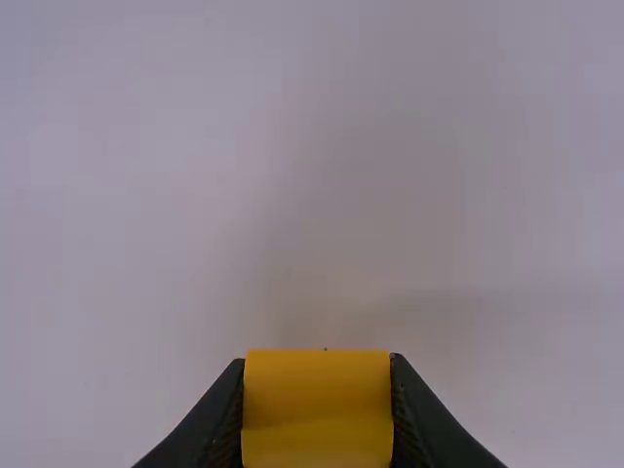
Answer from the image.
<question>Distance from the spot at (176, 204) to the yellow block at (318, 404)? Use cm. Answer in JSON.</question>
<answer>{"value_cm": 7.0}</answer>
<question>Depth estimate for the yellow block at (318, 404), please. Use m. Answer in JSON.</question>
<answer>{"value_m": 0.080}</answer>
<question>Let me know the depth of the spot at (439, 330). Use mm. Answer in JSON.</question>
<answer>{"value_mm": 121}</answer>
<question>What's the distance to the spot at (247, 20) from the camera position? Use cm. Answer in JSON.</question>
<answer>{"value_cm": 10.0}</answer>
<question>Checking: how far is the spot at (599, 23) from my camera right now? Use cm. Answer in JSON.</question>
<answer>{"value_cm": 9.8}</answer>
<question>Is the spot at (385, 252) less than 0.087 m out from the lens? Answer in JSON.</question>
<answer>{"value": false}</answer>
